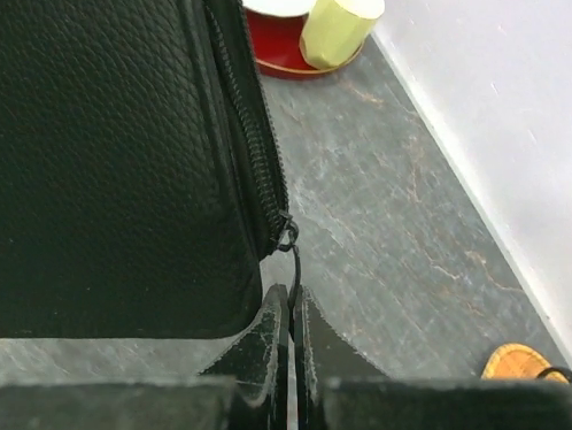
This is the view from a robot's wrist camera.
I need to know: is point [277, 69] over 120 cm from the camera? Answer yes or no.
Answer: No
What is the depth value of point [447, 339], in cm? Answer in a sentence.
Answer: From the viewpoint of this photo, point [447, 339] is 53.7 cm away.
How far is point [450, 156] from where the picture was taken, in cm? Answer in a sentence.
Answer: Point [450, 156] lies at roughly 68.6 cm from the camera.
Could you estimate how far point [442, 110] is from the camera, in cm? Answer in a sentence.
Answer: The distance between the lens and point [442, 110] is 70.2 cm.
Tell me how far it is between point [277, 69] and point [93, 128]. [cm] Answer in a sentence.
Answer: As the crow flies, point [277, 69] to point [93, 128] is 51.2 cm.
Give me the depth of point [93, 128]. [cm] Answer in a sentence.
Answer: The camera sees point [93, 128] at a depth of 11.2 cm.
